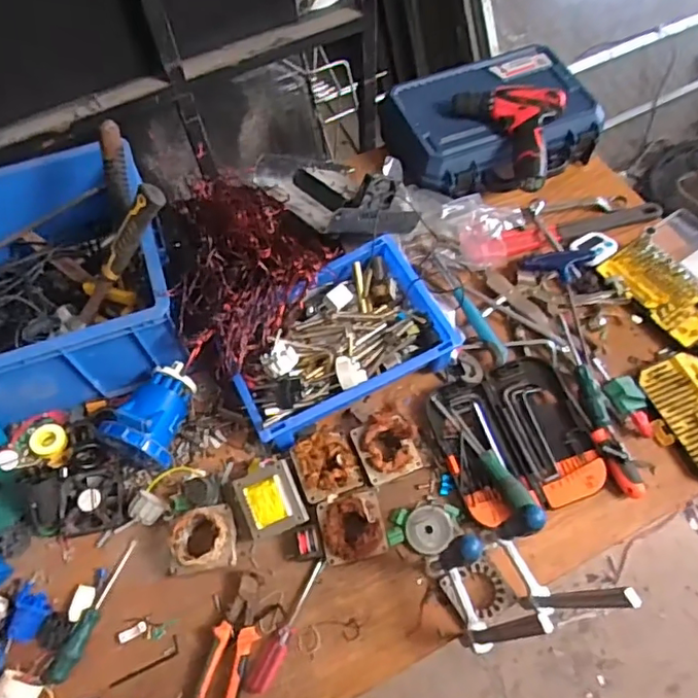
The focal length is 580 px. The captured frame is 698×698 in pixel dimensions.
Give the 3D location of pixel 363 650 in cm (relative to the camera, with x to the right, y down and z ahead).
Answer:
(1.9, 38.1, 73.1)

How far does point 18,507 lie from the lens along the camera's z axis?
2.631ft

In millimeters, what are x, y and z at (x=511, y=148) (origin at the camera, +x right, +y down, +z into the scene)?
(284, -350, 1010)

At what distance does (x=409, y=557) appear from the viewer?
77.6 centimetres

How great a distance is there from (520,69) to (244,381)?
0.796 metres

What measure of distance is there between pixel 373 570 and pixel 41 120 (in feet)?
2.843

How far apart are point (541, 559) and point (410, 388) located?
299 mm

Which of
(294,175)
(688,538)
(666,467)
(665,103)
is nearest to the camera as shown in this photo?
(666,467)

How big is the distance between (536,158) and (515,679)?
114.1 cm

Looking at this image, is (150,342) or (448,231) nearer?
(150,342)

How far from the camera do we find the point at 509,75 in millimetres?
1096

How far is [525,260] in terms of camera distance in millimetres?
985

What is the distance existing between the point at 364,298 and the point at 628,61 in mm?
1703

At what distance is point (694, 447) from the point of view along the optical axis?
0.832 metres

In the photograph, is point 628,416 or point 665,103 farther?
point 665,103

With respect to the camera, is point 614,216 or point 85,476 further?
point 614,216

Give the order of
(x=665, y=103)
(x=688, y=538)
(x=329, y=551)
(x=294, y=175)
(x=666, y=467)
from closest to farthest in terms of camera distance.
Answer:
(x=329, y=551) → (x=666, y=467) → (x=294, y=175) → (x=688, y=538) → (x=665, y=103)

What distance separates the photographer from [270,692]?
0.700m

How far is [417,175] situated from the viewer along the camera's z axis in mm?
1022

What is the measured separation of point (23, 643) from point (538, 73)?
4.038 ft

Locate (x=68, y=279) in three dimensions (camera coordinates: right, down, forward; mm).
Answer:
(-449, -111, 926)

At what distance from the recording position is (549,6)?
5.905 ft

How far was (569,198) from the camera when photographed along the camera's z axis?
106.5 centimetres
